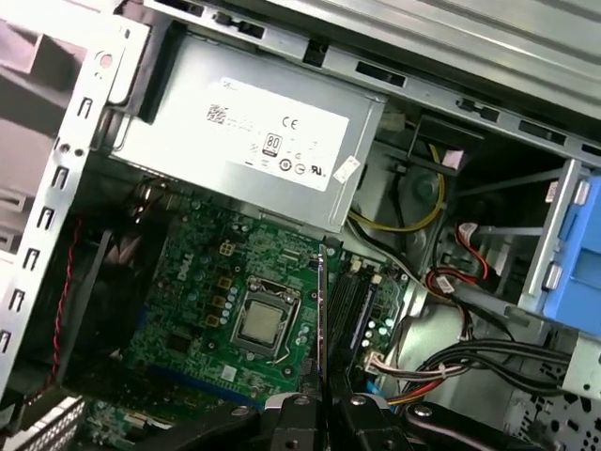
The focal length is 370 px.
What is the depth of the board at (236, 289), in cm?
33.9
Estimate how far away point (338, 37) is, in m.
0.188
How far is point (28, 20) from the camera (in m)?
0.354
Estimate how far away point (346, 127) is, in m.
0.204
